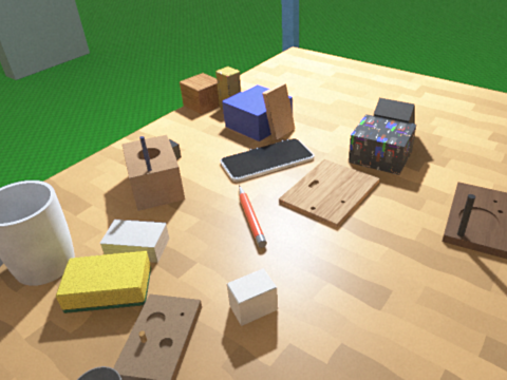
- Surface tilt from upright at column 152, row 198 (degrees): 0
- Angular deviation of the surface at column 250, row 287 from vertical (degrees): 90
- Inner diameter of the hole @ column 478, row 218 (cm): 5.4
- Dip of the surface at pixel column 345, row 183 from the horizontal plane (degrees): 0
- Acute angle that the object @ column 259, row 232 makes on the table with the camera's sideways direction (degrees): 76
